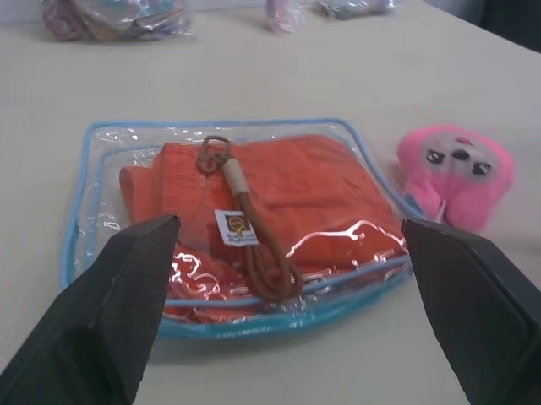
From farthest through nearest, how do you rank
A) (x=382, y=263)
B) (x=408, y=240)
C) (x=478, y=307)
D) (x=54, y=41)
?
(x=54, y=41) → (x=382, y=263) → (x=408, y=240) → (x=478, y=307)

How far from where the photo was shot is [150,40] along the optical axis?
518 mm

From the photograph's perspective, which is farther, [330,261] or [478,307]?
[330,261]

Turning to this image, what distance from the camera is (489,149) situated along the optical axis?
0.264m

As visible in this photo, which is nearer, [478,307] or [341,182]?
[478,307]

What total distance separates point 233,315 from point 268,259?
37mm

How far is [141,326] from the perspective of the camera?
0.234 feet

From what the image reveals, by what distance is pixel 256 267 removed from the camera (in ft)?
0.622

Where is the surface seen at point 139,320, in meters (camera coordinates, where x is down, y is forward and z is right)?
(0.025, 0.070, -0.028)

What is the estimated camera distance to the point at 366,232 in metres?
0.213

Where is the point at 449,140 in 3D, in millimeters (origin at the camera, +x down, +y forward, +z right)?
(-53, 275, 148)

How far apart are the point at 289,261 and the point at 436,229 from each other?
116 mm

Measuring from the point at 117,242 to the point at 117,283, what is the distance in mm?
13

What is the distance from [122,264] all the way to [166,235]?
0.091 ft

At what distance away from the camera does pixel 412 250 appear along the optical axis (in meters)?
0.095

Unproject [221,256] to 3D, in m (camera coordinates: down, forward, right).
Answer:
(0.031, 0.195, -0.028)

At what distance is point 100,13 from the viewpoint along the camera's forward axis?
1.657 feet

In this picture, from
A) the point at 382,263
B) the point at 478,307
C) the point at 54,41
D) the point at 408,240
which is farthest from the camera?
the point at 54,41

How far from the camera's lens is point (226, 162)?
0.792 ft

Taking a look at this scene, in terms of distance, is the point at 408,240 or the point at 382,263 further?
the point at 382,263

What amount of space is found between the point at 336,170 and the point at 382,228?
6.0 centimetres

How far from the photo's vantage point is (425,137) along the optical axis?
285 mm

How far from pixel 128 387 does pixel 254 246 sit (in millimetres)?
132
